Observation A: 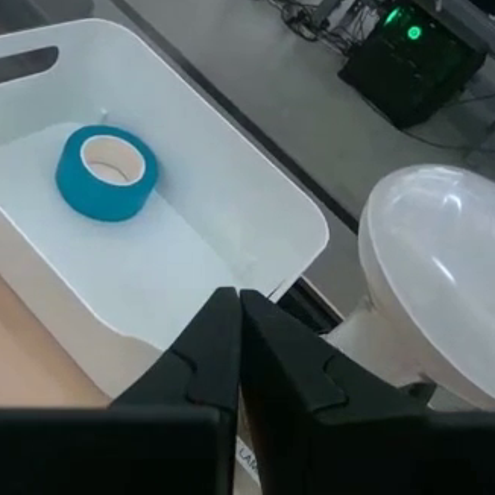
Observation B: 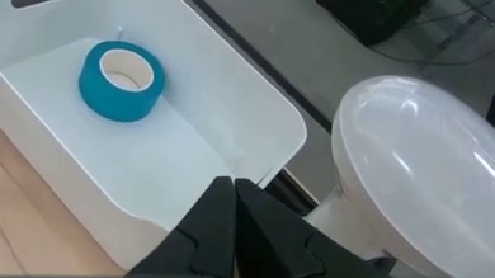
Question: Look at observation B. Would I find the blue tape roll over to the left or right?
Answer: Left

